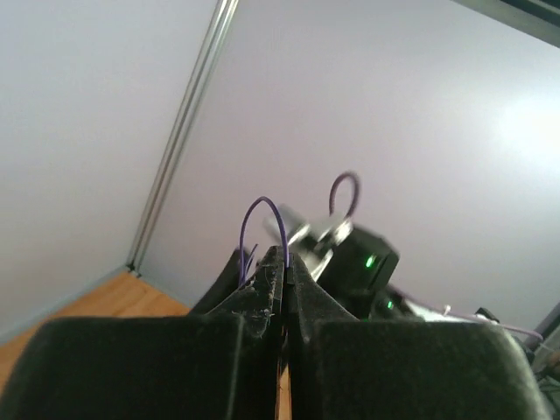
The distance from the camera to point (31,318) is 69.4 cm.
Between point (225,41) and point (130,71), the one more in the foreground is point (130,71).
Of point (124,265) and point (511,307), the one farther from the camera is point (124,265).
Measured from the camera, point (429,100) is 74.6 cm away.
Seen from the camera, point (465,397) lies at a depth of 3.0 cm.
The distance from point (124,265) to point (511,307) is 103.4 cm.
